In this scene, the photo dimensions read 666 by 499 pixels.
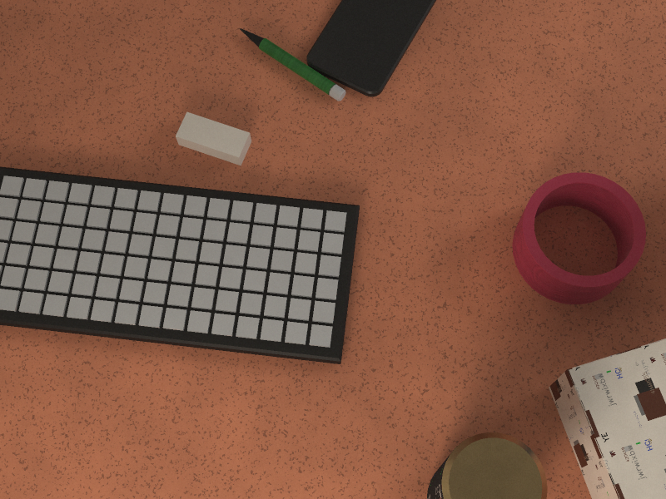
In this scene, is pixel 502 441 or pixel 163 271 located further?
pixel 163 271

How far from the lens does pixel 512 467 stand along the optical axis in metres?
0.600

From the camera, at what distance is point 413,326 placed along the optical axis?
0.756 meters

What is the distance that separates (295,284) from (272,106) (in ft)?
0.551

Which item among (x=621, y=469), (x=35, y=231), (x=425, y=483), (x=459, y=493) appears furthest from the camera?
(x=35, y=231)

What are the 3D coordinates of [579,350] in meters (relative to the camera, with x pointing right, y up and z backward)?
(0.192, -0.079, -0.748)

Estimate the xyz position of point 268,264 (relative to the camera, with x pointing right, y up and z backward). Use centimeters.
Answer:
(-5.1, -1.2, -76.0)

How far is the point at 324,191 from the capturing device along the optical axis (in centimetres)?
79.5

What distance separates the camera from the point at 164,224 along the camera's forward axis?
769mm

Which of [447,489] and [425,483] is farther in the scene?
[425,483]

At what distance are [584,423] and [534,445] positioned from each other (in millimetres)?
63

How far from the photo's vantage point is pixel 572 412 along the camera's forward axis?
0.696m

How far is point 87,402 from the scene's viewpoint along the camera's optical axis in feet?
2.426

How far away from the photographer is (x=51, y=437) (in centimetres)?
73.1

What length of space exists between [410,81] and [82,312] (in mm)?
336

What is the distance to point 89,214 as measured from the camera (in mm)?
773

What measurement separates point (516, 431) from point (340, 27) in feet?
1.226
